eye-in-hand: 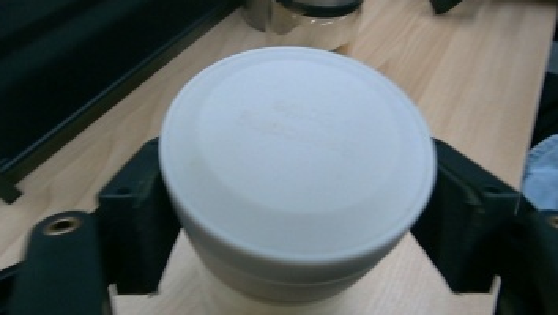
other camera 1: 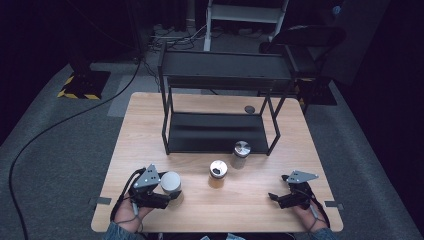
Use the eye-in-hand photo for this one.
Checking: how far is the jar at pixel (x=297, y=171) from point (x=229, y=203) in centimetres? 1.7
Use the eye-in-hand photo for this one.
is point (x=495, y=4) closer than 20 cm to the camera no
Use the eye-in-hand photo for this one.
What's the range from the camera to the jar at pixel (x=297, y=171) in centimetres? 7.9
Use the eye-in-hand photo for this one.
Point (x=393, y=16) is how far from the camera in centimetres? 35.1
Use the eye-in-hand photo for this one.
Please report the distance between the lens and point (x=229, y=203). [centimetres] 7.4
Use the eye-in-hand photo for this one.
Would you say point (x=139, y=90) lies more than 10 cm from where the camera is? yes
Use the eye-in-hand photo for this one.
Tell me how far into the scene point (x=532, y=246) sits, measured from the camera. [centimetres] 6.7
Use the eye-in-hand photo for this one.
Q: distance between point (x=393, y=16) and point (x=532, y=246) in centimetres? 33.4
